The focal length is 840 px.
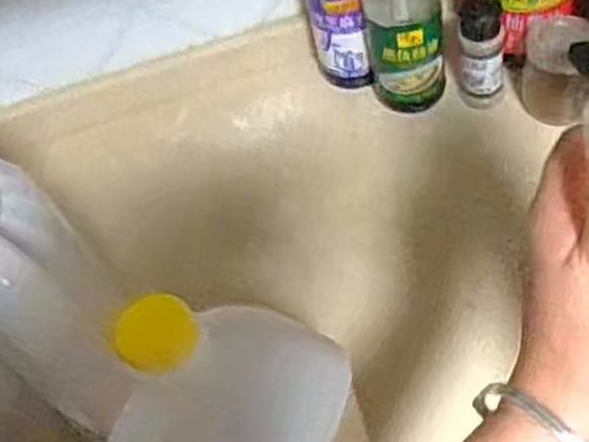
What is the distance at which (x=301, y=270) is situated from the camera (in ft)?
2.105

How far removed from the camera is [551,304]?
0.281 meters

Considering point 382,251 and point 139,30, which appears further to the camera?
point 139,30

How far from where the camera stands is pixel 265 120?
76.0 centimetres

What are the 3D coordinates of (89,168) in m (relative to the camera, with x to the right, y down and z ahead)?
(-0.175, -0.047, 0.767)

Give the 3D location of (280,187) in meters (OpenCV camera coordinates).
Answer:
(-0.010, -0.028, 0.704)

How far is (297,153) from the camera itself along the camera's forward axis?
28.61 inches

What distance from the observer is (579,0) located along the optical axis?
0.680m

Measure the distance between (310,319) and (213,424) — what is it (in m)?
0.231

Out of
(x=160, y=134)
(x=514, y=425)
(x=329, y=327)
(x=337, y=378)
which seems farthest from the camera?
(x=160, y=134)

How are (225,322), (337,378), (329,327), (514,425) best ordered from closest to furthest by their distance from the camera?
(514,425) → (225,322) → (337,378) → (329,327)

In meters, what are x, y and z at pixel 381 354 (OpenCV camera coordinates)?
(0.062, 0.094, 0.589)

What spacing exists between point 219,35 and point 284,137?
4.97 inches

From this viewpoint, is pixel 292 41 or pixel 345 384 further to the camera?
pixel 292 41

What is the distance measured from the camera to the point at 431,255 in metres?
0.641

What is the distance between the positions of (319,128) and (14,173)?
0.307 meters

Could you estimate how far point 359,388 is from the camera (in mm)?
570

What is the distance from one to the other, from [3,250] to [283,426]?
15.1 centimetres

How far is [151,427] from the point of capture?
37.3cm

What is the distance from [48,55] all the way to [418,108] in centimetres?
32.1

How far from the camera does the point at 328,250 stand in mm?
652

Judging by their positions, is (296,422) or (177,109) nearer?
(296,422)

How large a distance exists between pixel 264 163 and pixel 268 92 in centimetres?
8.4
